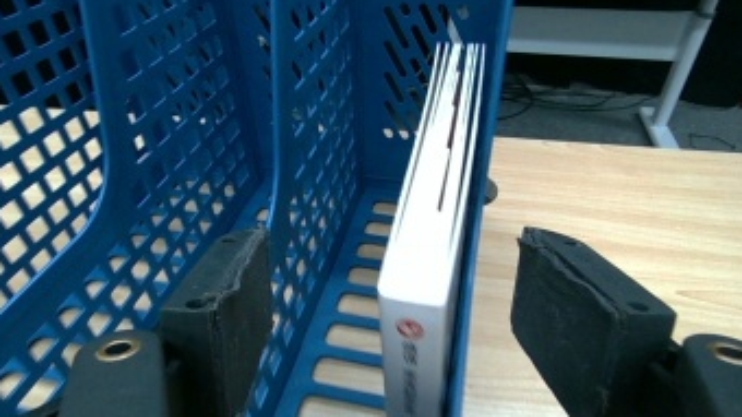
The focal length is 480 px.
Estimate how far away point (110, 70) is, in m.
0.205
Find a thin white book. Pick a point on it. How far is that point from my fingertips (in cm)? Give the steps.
Where the fingertips would meet: at (392, 274), depth ≈ 11.2 cm
Thin white book: at (422, 265), depth ≈ 11.5 cm
Forward = object depth − fingertip depth = 11.5 − 11.2 = 0.3 cm
Right of the fingertips ≈ 0.8 cm
Down from the fingertips ≈ -0.2 cm
Straight-line distance = √(forward² + right² + down²) = √(0.3² + 0.8² + (-0.2)²) = 0.9 cm
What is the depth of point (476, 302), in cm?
28.1
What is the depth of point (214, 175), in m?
0.314
